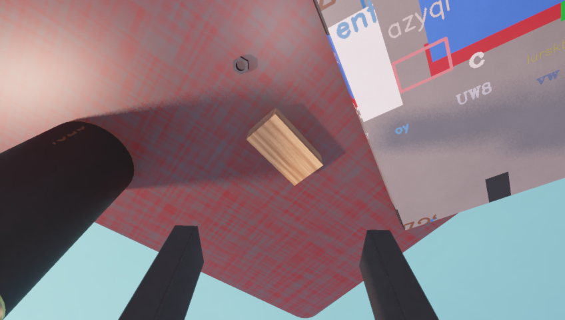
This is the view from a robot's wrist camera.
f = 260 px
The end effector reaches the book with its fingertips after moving eleven centimetres right, five centimetres up and nine centimetres forward.
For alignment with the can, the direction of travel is left.
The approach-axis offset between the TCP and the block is eight centimetres.
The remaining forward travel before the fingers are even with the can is three centimetres.
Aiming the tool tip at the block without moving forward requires zero centimetres right and one centimetre up.
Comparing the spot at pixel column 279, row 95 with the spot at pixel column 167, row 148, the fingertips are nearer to the spot at pixel column 279, row 95.
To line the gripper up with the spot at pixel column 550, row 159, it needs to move twenty centimetres right.
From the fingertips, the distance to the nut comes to twelve centimetres.
